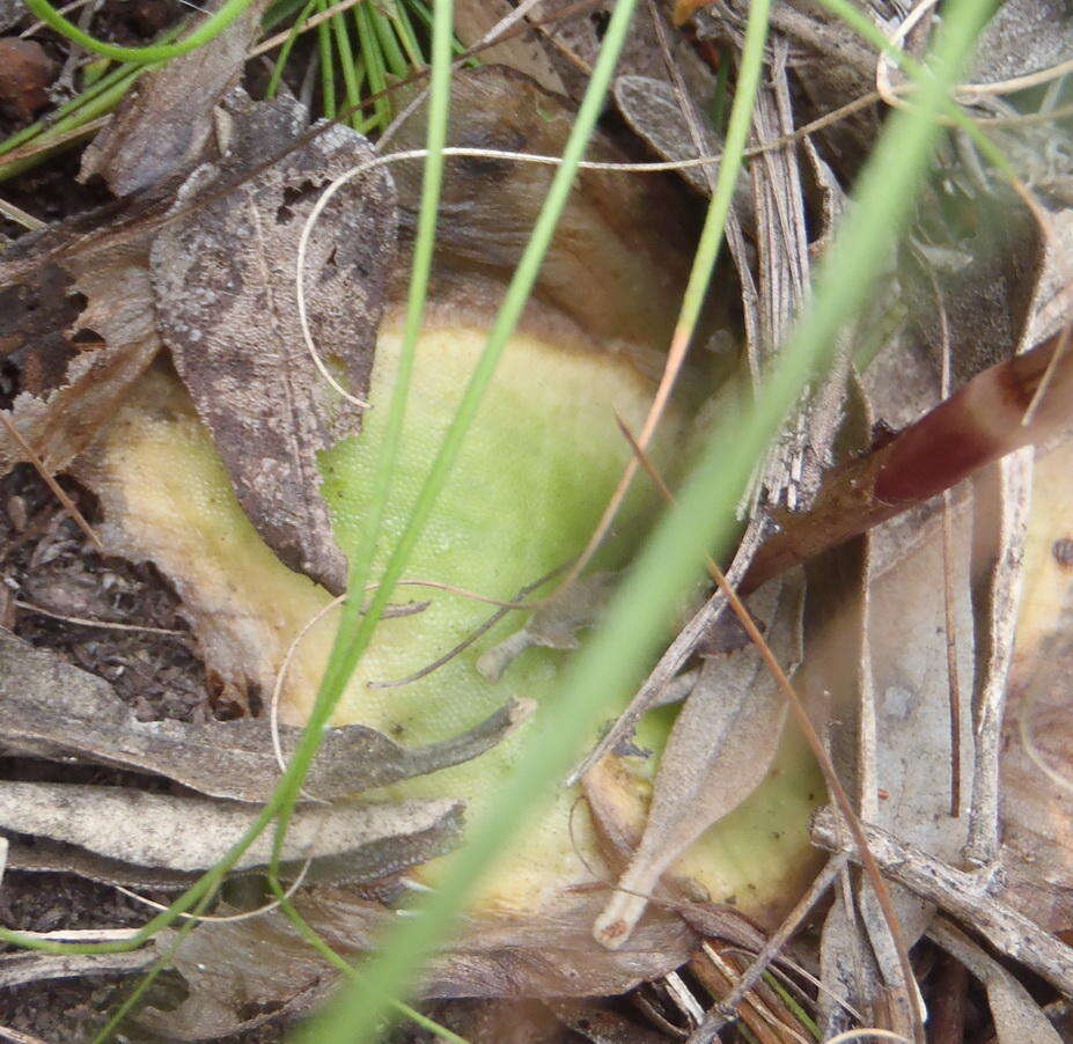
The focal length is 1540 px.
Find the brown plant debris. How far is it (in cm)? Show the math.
Position in the image: (263, 320)
Edge pixels: (277, 101), (291, 566)
Size in pixels = √((291 − 277)² + (566 − 101)²) = 465 px
Actual size ≈ 3.7 cm
Depth = focal length × actual size ÷ size in pixels = 1540 × 3.7 ÷ 465 = 12.3 cm
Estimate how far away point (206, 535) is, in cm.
12.4
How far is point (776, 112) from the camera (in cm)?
13.1
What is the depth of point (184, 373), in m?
0.120
